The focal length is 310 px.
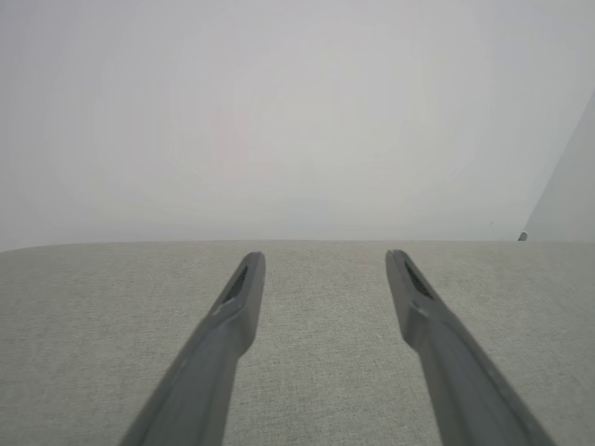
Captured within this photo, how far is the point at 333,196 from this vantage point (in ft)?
1.854

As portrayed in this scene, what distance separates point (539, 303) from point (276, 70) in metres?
0.446

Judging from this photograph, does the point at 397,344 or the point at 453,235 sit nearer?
the point at 397,344

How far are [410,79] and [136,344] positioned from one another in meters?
0.502

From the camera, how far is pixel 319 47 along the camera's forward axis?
42.3cm

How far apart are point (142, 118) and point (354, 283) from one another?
38.7cm

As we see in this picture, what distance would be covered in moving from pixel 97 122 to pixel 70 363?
352 mm

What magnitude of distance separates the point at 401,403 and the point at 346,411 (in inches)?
1.65

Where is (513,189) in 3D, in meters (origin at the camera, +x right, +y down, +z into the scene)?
(0.470, -0.072, 0.617)

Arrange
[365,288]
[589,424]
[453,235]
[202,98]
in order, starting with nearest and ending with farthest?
[589,424], [365,288], [202,98], [453,235]

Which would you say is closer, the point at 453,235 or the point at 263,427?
the point at 263,427

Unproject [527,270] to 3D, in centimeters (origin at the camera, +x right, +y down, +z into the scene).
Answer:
(29.1, 6.1, 36.0)

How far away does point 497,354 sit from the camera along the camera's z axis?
24.5cm

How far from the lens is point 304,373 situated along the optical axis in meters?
0.238

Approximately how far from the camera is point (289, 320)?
28.1 cm

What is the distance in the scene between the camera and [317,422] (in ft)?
0.683

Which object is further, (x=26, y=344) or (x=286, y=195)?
(x=286, y=195)

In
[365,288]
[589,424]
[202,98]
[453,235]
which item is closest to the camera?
[589,424]

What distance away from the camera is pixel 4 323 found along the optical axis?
0.271 meters

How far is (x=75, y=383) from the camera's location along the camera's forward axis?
9.04 inches

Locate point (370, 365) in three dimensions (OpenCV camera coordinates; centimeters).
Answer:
(5.8, 11.6, 24.5)

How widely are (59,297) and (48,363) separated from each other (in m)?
0.076

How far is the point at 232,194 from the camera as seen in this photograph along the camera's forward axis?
0.539m
